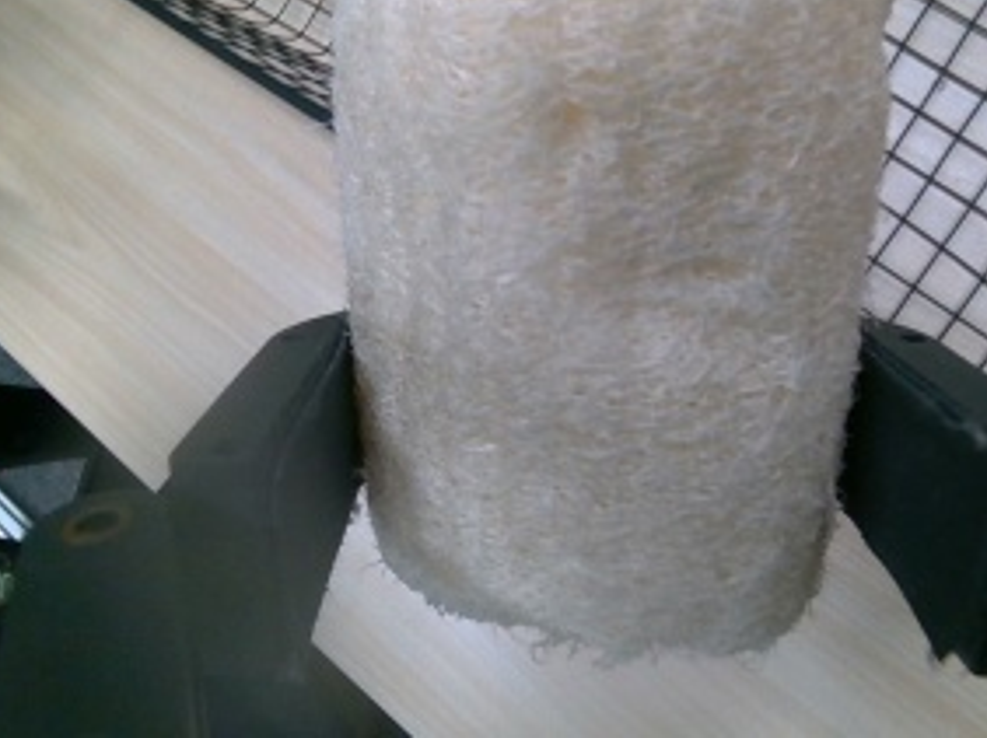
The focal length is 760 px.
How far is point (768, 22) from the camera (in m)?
0.061
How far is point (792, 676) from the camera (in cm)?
23.1
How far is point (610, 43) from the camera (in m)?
0.061
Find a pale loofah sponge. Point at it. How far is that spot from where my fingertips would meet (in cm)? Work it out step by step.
Where the fingertips would meet: pixel (584, 362), depth ≈ 11.2 cm
Pale loofah sponge: pixel (610, 82), depth ≈ 6.2 cm
Forward = object depth - fingertip depth = 6.2 - 11.2 = -5.0 cm
Right of the fingertips ≈ -0.2 cm
Down from the fingertips ≈ -2.6 cm
Distance = √(forward² + right² + down²) = √((-5.0)² + (-0.2)² + (-2.6)²) = 5.6 cm
